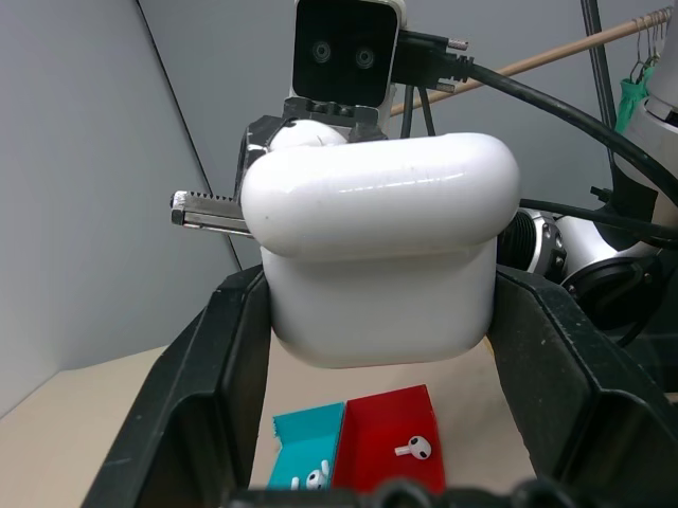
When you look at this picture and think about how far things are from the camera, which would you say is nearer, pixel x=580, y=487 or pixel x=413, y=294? That's pixel x=580, y=487.
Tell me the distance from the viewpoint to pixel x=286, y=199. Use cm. Close to 7 centimetres.
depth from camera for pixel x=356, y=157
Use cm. Roughly 7 centimetres.
